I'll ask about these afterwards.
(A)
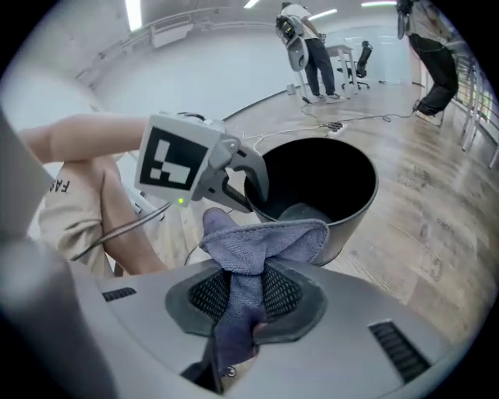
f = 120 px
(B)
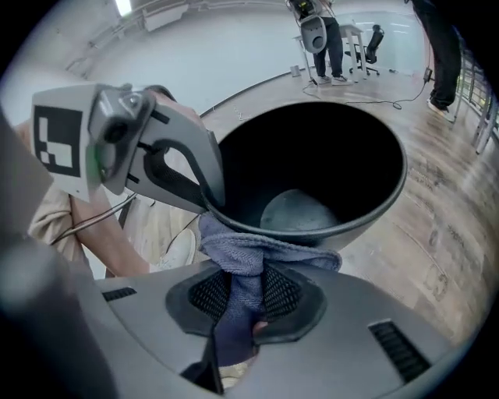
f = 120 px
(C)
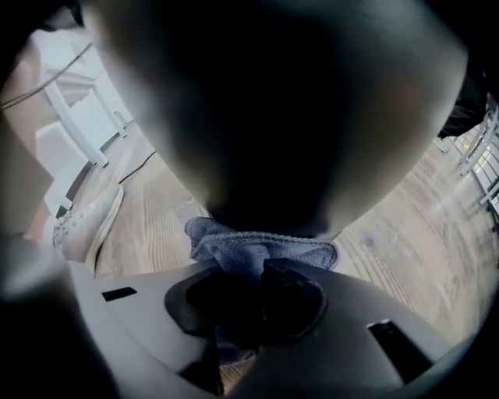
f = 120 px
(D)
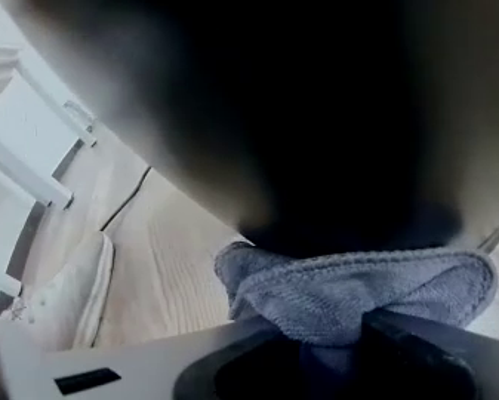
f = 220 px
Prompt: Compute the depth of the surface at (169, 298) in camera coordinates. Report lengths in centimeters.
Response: 20.8cm

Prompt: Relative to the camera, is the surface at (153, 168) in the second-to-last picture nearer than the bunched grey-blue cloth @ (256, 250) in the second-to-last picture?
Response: No

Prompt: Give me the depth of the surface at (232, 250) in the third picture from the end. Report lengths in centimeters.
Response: 6.6cm

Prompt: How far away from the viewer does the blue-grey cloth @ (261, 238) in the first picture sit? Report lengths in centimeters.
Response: 7.2cm

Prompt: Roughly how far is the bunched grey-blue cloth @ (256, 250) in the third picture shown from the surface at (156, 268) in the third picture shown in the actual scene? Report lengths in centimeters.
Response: 15.1cm

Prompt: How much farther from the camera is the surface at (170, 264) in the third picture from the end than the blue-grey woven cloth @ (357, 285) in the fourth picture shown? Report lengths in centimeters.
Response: 22.6cm

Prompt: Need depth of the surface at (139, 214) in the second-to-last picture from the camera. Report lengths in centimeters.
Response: 17.8cm

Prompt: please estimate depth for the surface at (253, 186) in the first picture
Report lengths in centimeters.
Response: 21.5cm

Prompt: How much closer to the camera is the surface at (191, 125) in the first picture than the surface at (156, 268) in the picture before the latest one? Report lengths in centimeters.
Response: 3.6cm

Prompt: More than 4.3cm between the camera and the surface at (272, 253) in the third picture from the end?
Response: Yes

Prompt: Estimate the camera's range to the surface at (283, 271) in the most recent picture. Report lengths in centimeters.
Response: 6.6cm

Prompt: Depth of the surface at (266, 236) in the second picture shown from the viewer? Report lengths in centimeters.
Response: 6.7cm

